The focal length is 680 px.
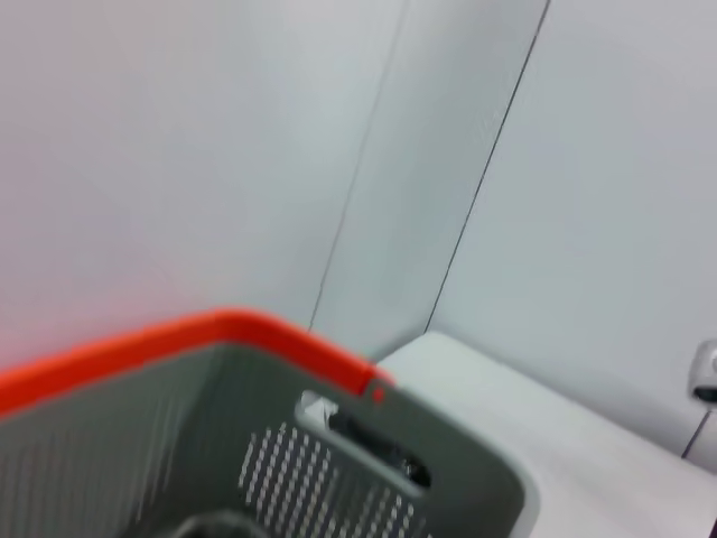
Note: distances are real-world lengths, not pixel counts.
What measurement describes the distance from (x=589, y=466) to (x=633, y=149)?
1.278 ft

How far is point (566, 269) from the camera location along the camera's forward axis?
924mm

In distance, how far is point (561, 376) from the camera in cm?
96.0

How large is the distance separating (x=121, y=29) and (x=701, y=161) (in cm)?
70.8

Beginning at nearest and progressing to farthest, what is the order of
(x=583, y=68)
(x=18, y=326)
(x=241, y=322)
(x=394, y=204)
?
(x=18, y=326)
(x=241, y=322)
(x=394, y=204)
(x=583, y=68)

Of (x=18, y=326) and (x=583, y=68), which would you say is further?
(x=583, y=68)

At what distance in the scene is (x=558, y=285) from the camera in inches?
36.79

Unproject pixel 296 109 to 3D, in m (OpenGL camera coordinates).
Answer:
(-0.041, 0.123, -0.510)

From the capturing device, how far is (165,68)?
38.6 cm

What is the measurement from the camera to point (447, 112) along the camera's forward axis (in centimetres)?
76.0

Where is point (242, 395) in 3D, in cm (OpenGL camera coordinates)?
(-8.2, -9.1, -51.2)

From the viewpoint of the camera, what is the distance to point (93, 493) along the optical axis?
45.6 centimetres

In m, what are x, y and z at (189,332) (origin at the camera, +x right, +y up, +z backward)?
(-0.110, -0.040, -0.467)

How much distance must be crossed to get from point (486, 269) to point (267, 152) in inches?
21.62

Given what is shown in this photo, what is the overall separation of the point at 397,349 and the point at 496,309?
15.6 centimetres

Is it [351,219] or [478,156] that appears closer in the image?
[351,219]

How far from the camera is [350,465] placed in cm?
49.4

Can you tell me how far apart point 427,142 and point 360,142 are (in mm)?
152

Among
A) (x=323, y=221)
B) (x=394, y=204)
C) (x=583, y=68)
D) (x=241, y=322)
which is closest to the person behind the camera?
(x=241, y=322)

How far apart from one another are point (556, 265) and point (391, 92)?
41.5 cm

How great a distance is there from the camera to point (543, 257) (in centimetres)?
93.6

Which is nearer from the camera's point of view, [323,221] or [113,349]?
[113,349]

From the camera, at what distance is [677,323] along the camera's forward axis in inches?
34.24
